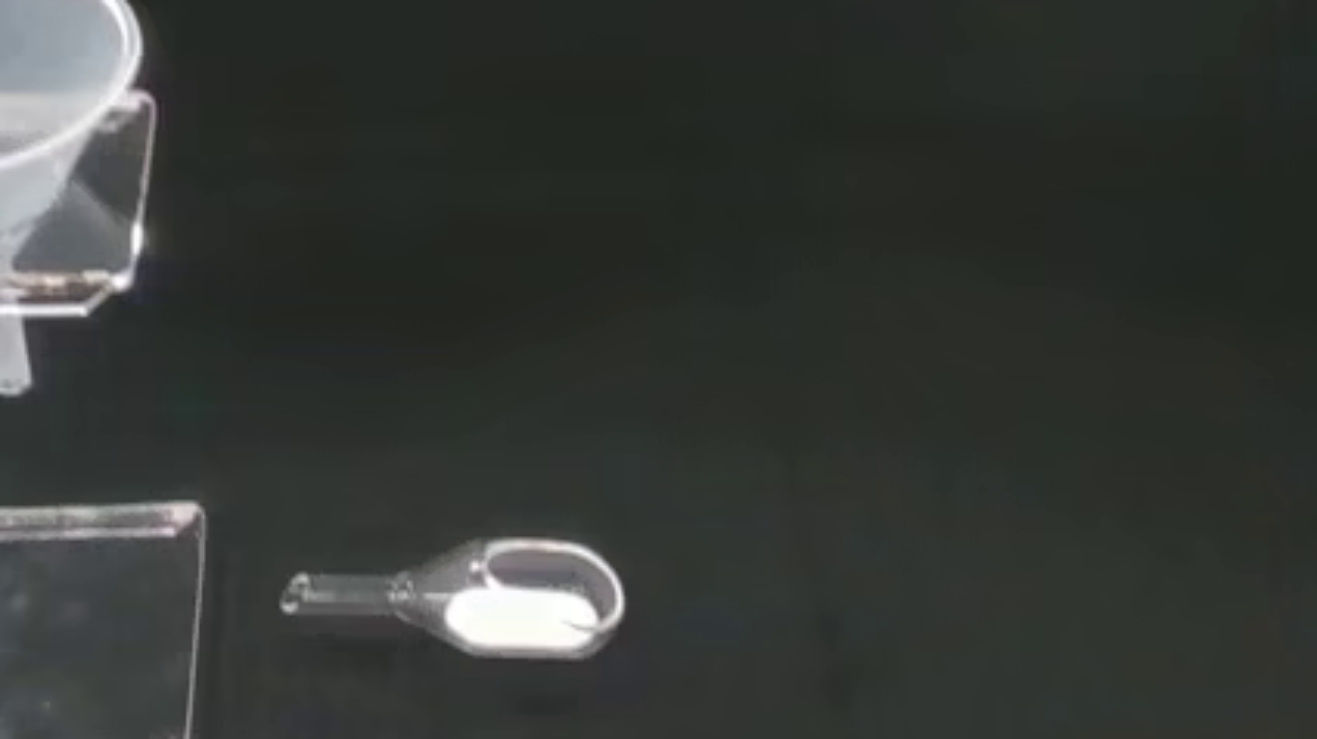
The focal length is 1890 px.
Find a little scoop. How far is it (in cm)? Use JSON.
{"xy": [514, 594], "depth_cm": 59.9}
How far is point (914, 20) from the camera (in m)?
0.863
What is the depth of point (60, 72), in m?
0.481
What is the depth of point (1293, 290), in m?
0.726
